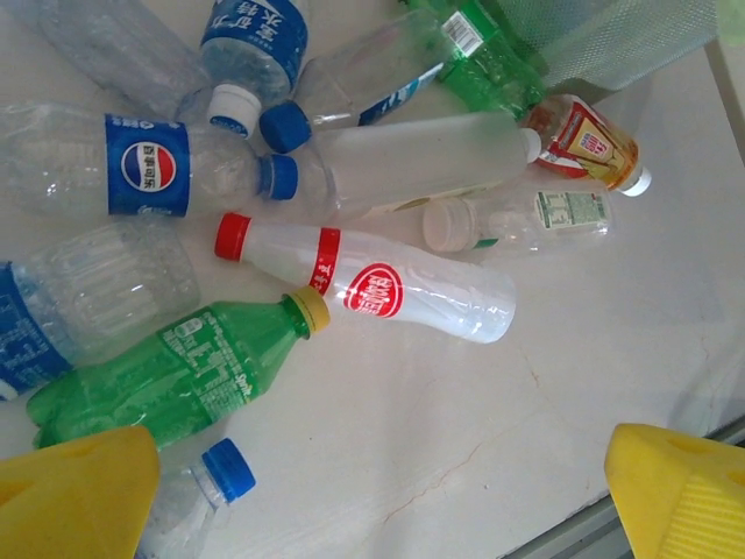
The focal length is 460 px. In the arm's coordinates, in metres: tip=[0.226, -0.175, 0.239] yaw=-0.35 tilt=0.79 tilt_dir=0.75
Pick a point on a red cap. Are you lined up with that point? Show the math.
Red cap: at (234, 226)
Going straight down, the gripper lands at: (245, 411)
Offset right in the picture ~ -0.012 m
Offset up in the picture ~ 0.111 m
Picture right, in the arm's axes = (cos(yaw), sin(yaw)) = (cos(-0.35), sin(-0.35)) = (0.939, -0.343)
Picture up, in the arm's axes = (-sin(yaw), cos(yaw)) = (0.343, 0.939)
Move = offset right * picture right + offset up * picture up = -0.012 * (0.939, -0.343) + 0.111 * (0.343, 0.939) = (0.027, 0.108) m
New position = tip + move = (0.226, -0.175) + (0.027, 0.108) = (0.253, -0.067) m
Distance to move = sqrt(0.027**2 + 0.108**2) = 0.111 m
Lined up (within 0.02 m)? 0.111 >= 0.02, so no
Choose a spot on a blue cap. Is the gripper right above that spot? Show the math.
Blue cap: at (226, 465)
Going straight down, the gripper lands at: (245, 411)
Offset right in the picture ~ -0.009 m
Offset up in the picture ~ -0.028 m
Picture right, in the arm's axes = (cos(yaw), sin(yaw)) = (cos(-0.35), sin(-0.35)) = (0.939, -0.343)
Picture up, in the arm's axes = (-sin(yaw), cos(yaw)) = (0.343, 0.939)
Move = offset right * picture right + offset up * picture up = -0.009 * (0.939, -0.343) + (-0.028) * (0.343, 0.939) = (-0.018, -0.023) m
New position = tip + move = (0.226, -0.175) + (-0.018, -0.023) = (0.208, -0.198) m
Distance to move = sqrt((-0.018)**2 + (-0.023)**2) = 0.029 m
Lined up (within 0.02 m)? 0.029 >= 0.02, so no
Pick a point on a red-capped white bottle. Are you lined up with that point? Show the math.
Red-capped white bottle: at (376, 276)
Going straight down, the gripper lands at: (245, 411)
Offset right in the picture ~ 0.075 m
Offset up in the picture ~ 0.082 m
Picture right, in the arm's axes = (cos(yaw), sin(yaw)) = (cos(-0.35), sin(-0.35)) = (0.939, -0.343)
Picture up, in the arm's axes = (-sin(yaw), cos(yaw)) = (0.343, 0.939)
Move = offset right * picture right + offset up * picture up = 0.075 * (0.939, -0.343) + 0.082 * (0.343, 0.939) = (0.099, 0.051) m
New position = tip + move = (0.226, -0.175) + (0.099, 0.051) = (0.325, -0.124) m
Distance to move = sqrt(0.099**2 + 0.051**2) = 0.111 m
Lined up (within 0.02 m)? 0.111 >= 0.02, so no
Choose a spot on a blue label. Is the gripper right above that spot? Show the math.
Blue label: at (148, 157)
Going straight down, the gripper lands at: (245, 411)
Offset right in the picture ~ -0.061 m
Offset up in the picture ~ 0.133 m
Picture right, in the arm's axes = (cos(yaw), sin(yaw)) = (cos(-0.35), sin(-0.35)) = (0.939, -0.343)
Picture up, in the arm's axes = (-sin(yaw), cos(yaw)) = (0.343, 0.939)
Move = offset right * picture right + offset up * picture up = -0.061 * (0.939, -0.343) + 0.133 * (0.343, 0.939) = (-0.012, 0.146) m
New position = tip + move = (0.226, -0.175) + (-0.012, 0.146) = (0.214, -0.029) m
Distance to move = sqrt((-0.012)**2 + 0.146**2) = 0.146 m
Lined up (within 0.02 m)? 0.146 >= 0.02, so no
